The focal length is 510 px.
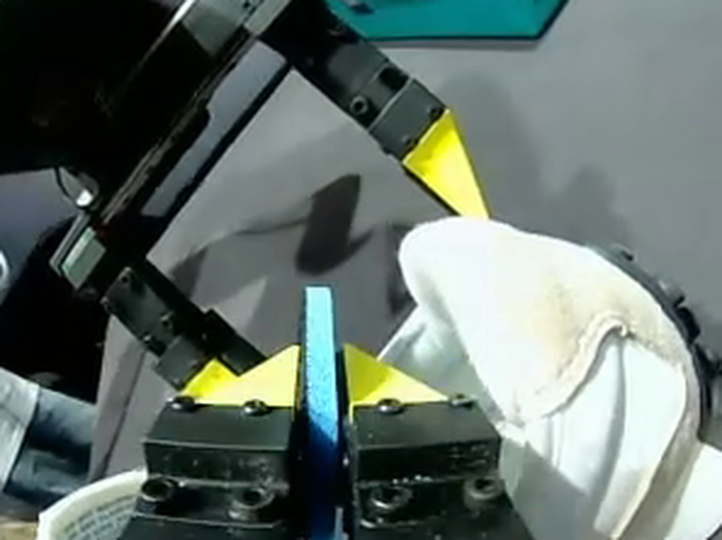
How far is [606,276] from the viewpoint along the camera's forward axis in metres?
0.096

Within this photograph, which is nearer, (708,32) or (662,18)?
(708,32)

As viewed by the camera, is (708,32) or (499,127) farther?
(499,127)

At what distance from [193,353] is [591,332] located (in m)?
0.125

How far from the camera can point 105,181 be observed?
6.25 inches

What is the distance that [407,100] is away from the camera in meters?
0.136

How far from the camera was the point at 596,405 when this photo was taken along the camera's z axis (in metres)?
0.088

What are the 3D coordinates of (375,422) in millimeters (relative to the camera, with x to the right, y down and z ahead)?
(3, 27, 90)

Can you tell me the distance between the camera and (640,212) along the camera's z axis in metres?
0.198

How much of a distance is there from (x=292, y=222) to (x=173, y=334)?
1.048 feet

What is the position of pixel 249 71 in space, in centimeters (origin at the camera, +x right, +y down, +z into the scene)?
(-56.2, -98.7, 240.8)

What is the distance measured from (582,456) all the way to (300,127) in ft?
1.951

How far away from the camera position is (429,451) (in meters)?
0.081

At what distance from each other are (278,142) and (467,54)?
34.7 centimetres

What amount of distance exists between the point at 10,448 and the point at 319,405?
4.702ft

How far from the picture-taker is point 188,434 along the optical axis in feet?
0.259

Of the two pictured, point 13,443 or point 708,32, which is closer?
point 708,32

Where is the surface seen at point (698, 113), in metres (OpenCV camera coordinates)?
(0.156, -0.062, 0.191)

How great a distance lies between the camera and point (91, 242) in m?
0.162

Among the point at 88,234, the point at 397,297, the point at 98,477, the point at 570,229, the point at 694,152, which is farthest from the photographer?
the point at 98,477

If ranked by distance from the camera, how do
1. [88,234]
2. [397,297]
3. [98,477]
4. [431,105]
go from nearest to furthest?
[431,105] → [88,234] → [397,297] → [98,477]

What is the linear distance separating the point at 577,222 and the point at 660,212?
1.70 inches

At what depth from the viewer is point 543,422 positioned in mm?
87
